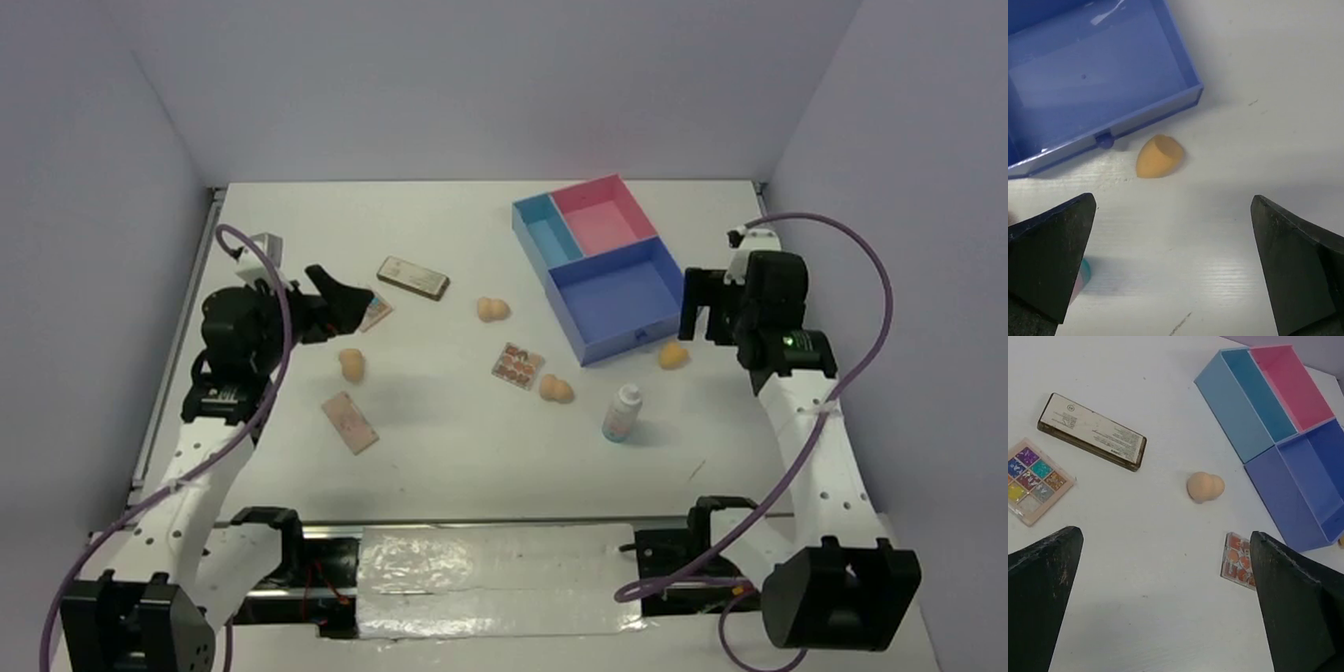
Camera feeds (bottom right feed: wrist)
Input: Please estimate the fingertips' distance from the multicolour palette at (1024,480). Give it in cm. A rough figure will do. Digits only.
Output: 24
